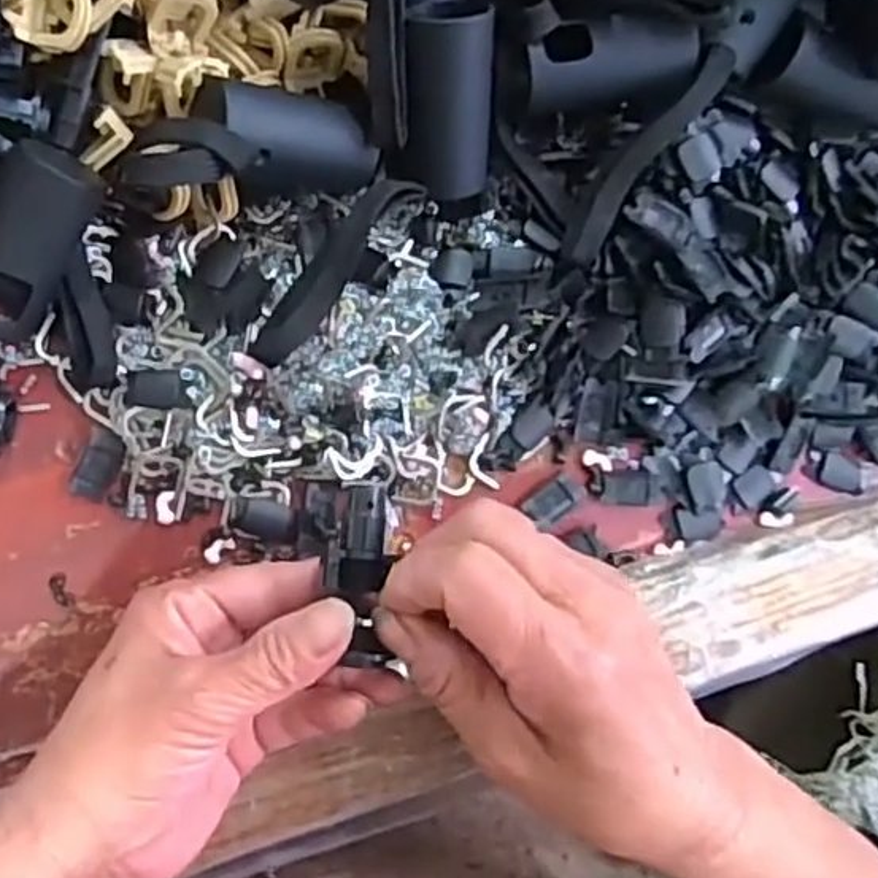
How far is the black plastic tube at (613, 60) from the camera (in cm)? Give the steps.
Opposite edges: (525, 74), (700, 49)
Actual size ≈ 6.2 cm
Size in pixels = sqrt((700 - 525)^2 + (74 - 49)^2) = 177 px
Focal length ≈ 910 px
Distance = focal length * actual size / size in pixels = 910 * 6.2 / 177 = 31.9 cm
